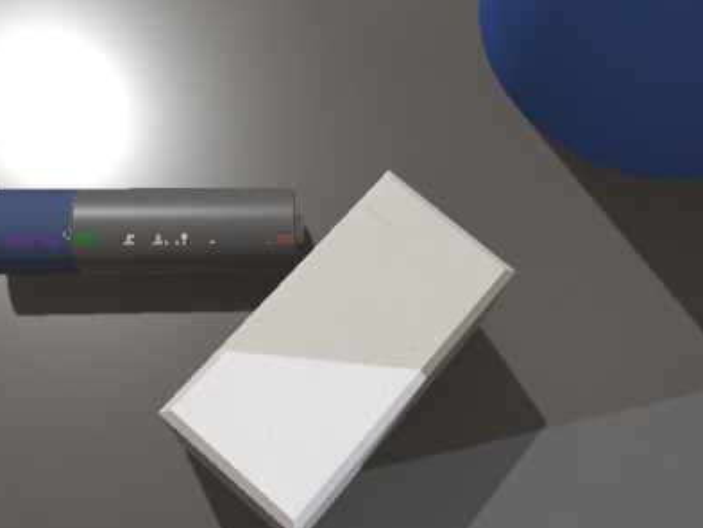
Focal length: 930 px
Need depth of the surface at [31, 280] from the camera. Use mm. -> about 163 mm
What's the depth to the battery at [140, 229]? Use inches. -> about 6.0 in
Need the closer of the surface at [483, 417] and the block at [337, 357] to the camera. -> the block at [337, 357]
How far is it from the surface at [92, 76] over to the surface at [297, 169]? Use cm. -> about 4.3 cm
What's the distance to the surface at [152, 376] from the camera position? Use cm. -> about 15.9 cm
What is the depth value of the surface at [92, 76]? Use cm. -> about 17.7 cm
